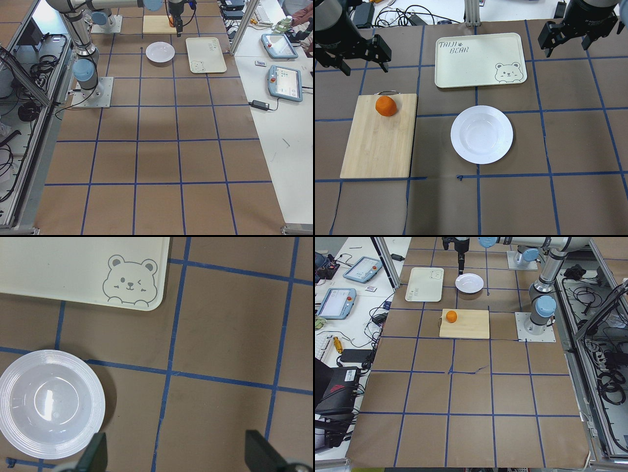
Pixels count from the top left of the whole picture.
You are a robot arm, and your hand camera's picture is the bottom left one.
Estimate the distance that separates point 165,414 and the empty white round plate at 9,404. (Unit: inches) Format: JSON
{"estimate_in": 12.7}
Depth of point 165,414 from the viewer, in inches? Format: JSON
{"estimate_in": 19.6}
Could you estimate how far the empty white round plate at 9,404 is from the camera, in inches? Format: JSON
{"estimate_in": 18.2}
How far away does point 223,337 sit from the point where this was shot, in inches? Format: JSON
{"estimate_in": 19.5}
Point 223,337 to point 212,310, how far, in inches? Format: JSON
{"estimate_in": 2.5}
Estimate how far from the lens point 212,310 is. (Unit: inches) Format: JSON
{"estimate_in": 19.4}
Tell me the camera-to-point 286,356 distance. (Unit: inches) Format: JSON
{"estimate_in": 19.8}
